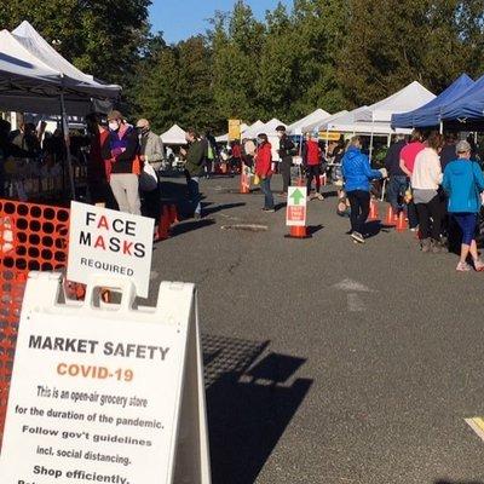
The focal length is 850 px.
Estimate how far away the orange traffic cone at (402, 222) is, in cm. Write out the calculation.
Edges: (401, 210), (401, 232)
Physical size ≈ 40.8 cm
Size in the image = 232 - 210 = 22 px
Distance = focal length * physical size / size in the image = 850 * 40.8 / 22 = 1576.4 cm
